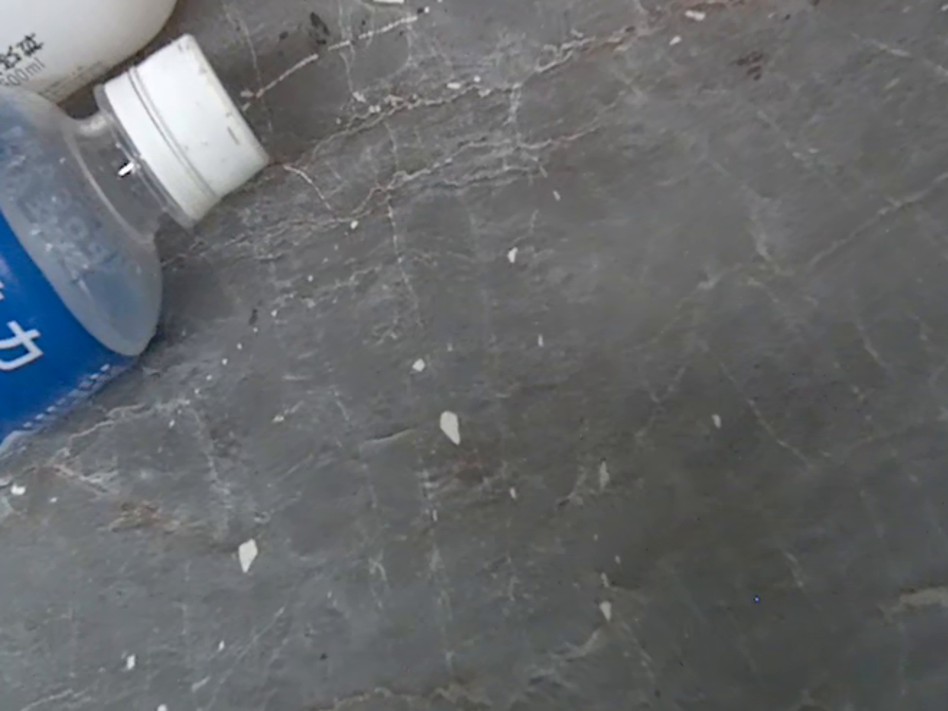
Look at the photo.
[request] Is the white cap seen at [172, 106] wider than what fits between fingers that open to 4 cm? (Y/N)
[reply] N
[request] Say right or left: which way should the white cap seen at [172, 106] move to be centred horizontally in this photo?
[reply] Right
